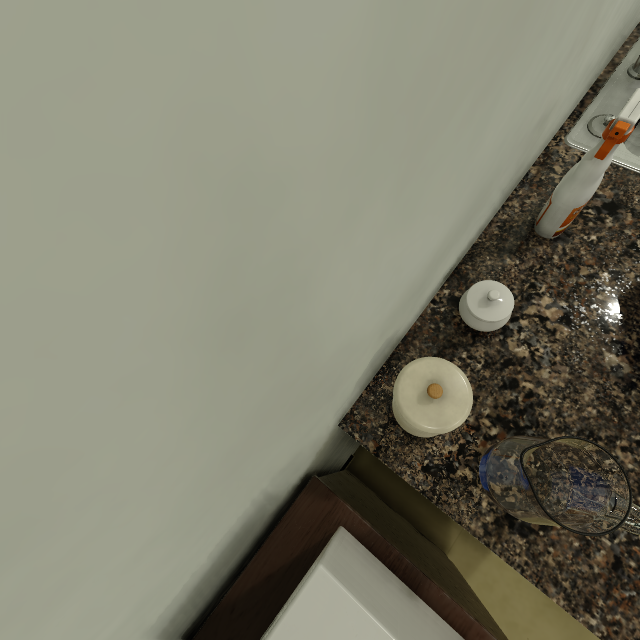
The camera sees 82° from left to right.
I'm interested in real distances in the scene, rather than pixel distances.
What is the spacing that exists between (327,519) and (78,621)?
1.603ft

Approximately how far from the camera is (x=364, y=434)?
65.1cm

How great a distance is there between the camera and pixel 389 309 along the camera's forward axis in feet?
1.531

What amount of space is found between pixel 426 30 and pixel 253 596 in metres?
0.796

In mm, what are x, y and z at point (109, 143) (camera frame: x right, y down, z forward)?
(-52, -44, 91)

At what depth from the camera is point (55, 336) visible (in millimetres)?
109

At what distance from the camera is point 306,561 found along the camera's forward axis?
2.123ft

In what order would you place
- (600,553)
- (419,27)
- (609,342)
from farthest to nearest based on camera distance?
(609,342) > (600,553) > (419,27)

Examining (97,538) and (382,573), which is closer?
(97,538)

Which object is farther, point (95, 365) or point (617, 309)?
point (617, 309)

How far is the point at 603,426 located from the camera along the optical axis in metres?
0.600

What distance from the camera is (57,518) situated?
6.28 inches

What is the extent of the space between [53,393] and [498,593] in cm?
163.1

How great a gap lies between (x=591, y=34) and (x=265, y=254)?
64.1 cm

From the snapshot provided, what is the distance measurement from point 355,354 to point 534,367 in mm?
390

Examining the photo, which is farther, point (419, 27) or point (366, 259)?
point (366, 259)

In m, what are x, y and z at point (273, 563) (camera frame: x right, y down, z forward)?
(-0.083, 0.436, 0.654)

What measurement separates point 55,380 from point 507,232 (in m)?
0.812

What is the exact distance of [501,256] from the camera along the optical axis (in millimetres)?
732

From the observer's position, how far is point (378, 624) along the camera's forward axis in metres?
0.383

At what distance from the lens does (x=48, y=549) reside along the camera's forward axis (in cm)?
16.7

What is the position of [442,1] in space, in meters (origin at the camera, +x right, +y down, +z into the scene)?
(0.058, -0.150, 0.172)

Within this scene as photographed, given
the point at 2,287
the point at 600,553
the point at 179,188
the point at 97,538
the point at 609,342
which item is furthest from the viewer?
the point at 609,342
